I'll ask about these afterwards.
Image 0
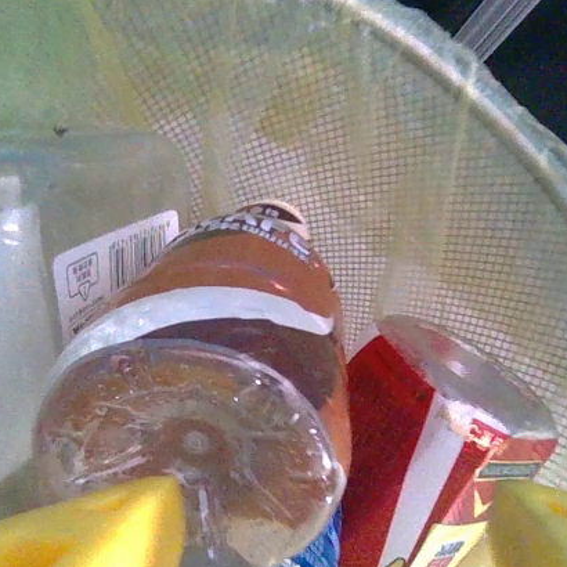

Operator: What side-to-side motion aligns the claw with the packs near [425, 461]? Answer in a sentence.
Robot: Relative to the jaws, the side-to-side position of the packs near [425, 461] is 2.7 centimeters to the right.
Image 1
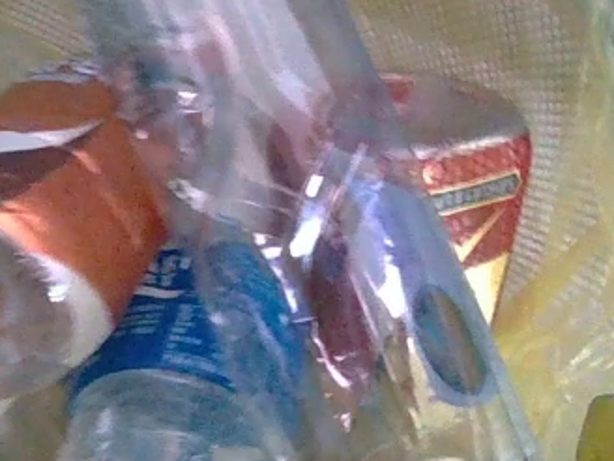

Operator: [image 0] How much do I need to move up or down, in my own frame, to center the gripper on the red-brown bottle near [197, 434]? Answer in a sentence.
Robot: In the wrist camera image, the vertical offset of the red-brown bottle near [197, 434] from the gripper's pointing line is 1.2 centimeters up.
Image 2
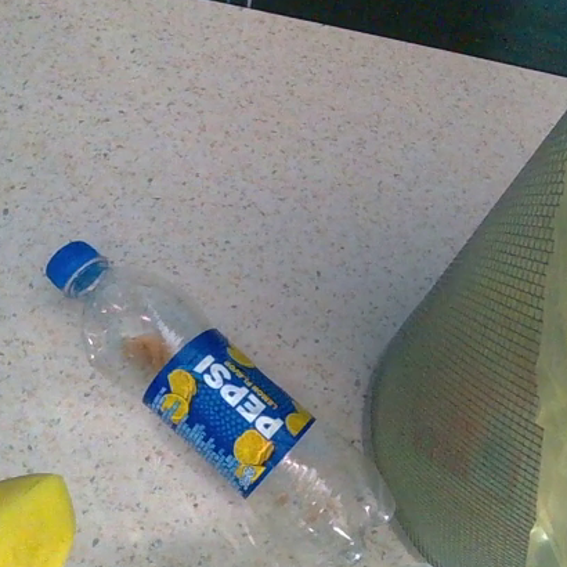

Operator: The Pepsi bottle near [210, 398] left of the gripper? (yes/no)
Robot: Yes.
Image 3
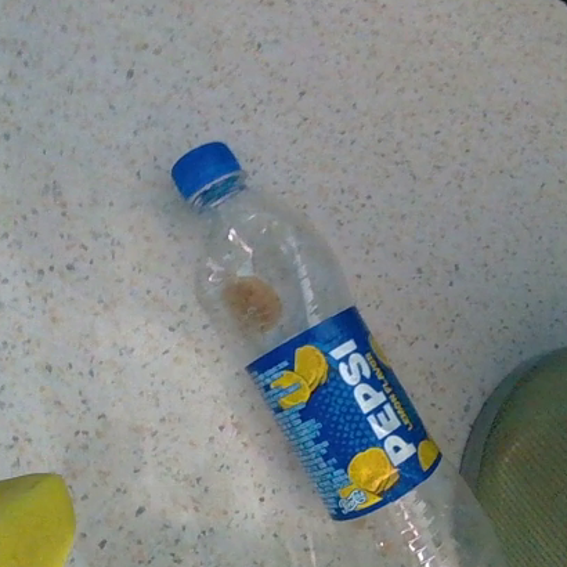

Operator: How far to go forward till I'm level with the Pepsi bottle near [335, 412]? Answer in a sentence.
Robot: In the pointing direction, the distance still to close between the jaws and the Pepsi bottle near [335, 412] is 10.6 centimeters.
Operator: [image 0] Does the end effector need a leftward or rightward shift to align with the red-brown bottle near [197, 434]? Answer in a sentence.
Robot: The red-brown bottle near [197, 434] is positioned to the gripper's left.
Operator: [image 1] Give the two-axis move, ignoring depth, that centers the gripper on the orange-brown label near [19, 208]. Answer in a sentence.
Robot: For the TCP to aim directly at the orange-brown label near [19, 208], the required in-plane correction is 4.7 centimeters to the left and 0.1 centimeters up.
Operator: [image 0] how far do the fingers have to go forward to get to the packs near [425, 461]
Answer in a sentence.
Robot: Measured along the approach axis, the fingertips are short of the packs near [425, 461] by 5.5 centimeters.
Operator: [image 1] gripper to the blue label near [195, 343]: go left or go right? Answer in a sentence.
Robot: To bring the tool in line with the blue label near [195, 343], nudge it left.
